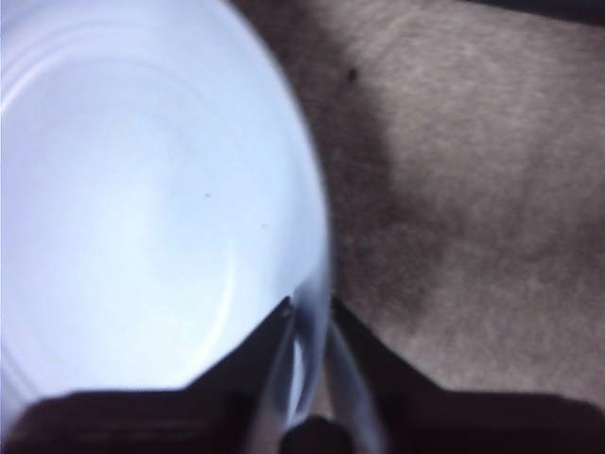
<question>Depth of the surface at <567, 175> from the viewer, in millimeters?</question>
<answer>113 millimeters from the camera.</answer>
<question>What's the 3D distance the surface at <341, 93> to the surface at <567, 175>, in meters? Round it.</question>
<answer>Just about 0.07 meters.</answer>
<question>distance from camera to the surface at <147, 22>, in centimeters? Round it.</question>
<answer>Looks like 14 centimeters.</answer>
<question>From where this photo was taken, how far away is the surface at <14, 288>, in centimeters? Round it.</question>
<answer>About 17 centimeters from the camera.</answer>
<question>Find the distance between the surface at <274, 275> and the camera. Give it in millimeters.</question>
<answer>Approximately 138 millimeters.</answer>
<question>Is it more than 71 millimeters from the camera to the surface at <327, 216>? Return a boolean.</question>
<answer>True</answer>
